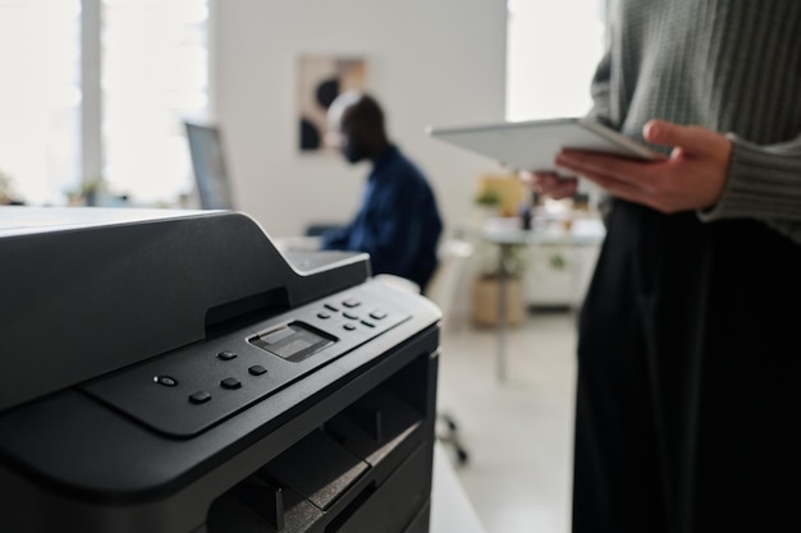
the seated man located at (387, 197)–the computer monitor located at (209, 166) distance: 0.7 m.
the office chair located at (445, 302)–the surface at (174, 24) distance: 2.2 m.
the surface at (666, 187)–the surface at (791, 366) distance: 0.4 m.
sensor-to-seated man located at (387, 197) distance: 3.8 m.
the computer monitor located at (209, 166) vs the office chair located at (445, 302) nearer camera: The computer monitor.
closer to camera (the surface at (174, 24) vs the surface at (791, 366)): The surface at (791, 366).
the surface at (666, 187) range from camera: 1.8 m.
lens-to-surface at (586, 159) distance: 1.9 m.
